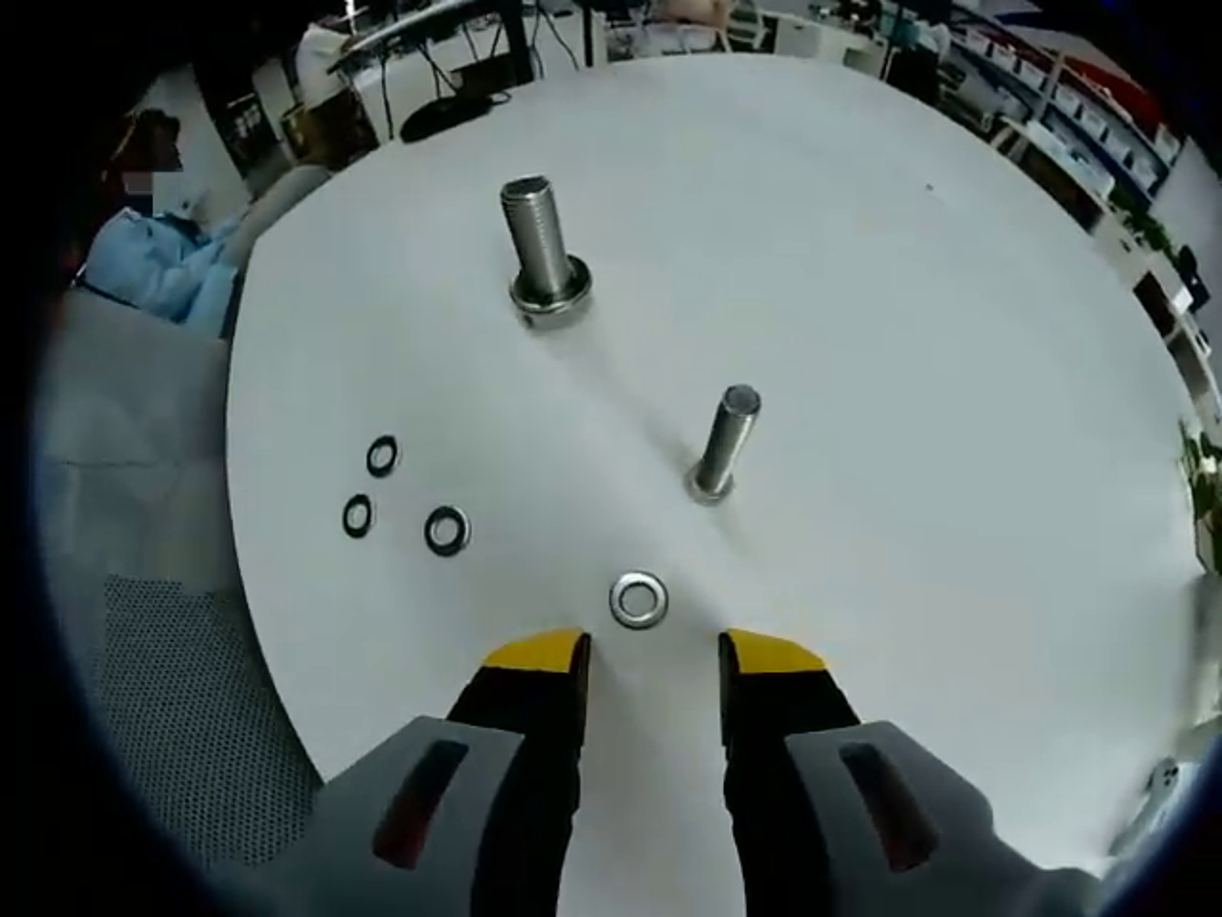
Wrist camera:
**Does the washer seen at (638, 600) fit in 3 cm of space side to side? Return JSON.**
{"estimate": true}

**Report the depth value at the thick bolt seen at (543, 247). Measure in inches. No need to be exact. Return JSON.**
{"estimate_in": 5}

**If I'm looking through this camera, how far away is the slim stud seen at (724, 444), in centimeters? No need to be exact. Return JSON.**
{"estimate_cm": 10}

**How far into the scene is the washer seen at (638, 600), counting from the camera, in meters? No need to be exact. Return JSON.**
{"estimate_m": 0.13}

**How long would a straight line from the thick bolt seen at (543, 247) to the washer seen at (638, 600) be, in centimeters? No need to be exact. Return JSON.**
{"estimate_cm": 13}

